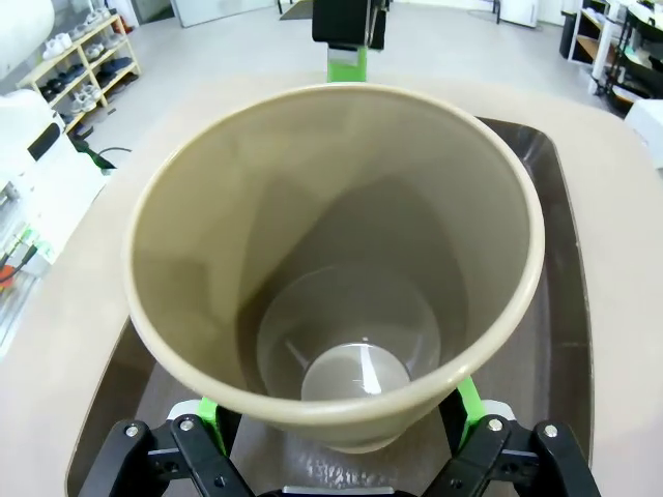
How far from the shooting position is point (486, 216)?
10.4 centimetres

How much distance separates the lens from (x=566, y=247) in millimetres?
229

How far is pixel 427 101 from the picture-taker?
10.8 centimetres

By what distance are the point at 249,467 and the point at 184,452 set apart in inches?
4.74

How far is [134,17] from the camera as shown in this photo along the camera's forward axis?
3537 mm

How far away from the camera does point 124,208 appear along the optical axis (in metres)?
0.327

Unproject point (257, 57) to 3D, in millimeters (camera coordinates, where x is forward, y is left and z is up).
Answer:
(2444, 575, 1461)

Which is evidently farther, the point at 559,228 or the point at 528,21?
the point at 528,21

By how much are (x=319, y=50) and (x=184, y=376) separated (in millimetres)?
2781

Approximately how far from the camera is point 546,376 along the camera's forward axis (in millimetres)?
196

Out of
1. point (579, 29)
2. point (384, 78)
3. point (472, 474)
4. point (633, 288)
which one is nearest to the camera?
point (472, 474)

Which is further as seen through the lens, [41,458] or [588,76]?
[588,76]

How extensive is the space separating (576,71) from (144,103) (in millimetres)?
3094

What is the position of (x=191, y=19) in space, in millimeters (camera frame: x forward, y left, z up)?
(3149, 1504, 2470)

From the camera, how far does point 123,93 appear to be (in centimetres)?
242.9

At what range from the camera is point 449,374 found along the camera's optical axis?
6.2 centimetres

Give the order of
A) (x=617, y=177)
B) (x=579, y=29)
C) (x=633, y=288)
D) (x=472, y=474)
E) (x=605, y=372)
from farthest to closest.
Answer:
(x=579, y=29) > (x=617, y=177) > (x=633, y=288) > (x=605, y=372) > (x=472, y=474)

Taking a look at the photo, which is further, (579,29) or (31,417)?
(579,29)

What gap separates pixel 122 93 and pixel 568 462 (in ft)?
10.565

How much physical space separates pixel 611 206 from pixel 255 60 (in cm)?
266.8

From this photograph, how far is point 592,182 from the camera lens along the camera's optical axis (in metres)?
0.290

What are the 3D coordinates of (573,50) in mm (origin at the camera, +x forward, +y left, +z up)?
(2085, -1758, 1534)

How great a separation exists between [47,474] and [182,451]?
222 millimetres
